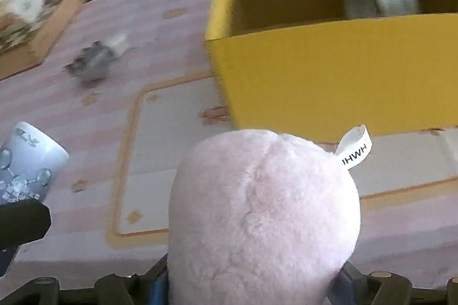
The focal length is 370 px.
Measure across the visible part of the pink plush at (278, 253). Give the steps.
True span ≈ 5.6 cm
Edges: (168, 244), (347, 259)
Span in pixels = √((347 - 168)² + (259 - 244)²) = 180 px
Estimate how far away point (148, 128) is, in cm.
37.6
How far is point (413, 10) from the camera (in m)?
0.323
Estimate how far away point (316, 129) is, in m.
0.304
